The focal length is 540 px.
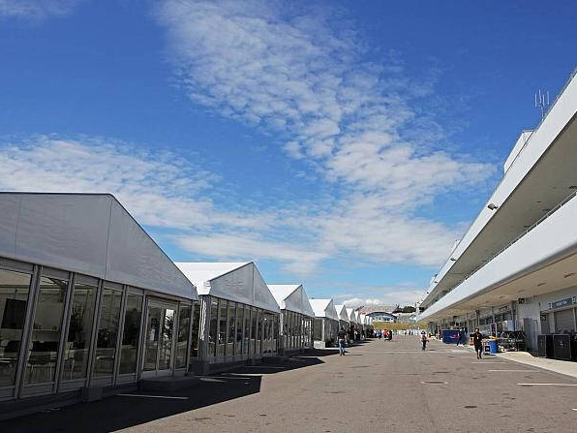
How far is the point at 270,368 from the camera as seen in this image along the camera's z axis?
23.0 m

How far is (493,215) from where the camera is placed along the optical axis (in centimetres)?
2969

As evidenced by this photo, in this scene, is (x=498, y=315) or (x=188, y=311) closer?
(x=188, y=311)

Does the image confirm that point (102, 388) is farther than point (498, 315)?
No

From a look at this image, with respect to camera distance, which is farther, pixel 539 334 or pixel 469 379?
pixel 539 334

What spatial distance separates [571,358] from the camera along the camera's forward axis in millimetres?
25884

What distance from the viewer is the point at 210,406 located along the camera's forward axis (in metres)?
11.4

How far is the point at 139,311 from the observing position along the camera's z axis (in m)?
14.4

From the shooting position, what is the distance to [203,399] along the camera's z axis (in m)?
12.6

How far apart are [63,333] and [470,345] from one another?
48.1 meters

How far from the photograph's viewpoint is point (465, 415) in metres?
10.3

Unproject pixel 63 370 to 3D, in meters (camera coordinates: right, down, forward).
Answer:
(-4.65, 3.18, 11.05)

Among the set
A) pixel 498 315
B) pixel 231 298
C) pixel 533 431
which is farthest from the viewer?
pixel 498 315

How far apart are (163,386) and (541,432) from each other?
913 centimetres

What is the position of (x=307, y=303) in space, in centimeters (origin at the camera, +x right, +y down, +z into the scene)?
(140, 649, 3981)

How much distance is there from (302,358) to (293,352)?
3.68 m

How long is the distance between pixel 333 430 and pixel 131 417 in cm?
380

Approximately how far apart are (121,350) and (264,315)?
14835 millimetres

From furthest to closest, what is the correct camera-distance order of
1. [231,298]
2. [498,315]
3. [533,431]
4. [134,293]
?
[498,315] > [231,298] > [134,293] > [533,431]

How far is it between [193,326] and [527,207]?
18.2 meters

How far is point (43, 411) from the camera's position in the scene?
33.3ft

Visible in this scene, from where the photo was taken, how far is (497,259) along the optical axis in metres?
27.8

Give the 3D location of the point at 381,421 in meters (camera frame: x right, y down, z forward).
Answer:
(1.67, 3.67, 9.58)
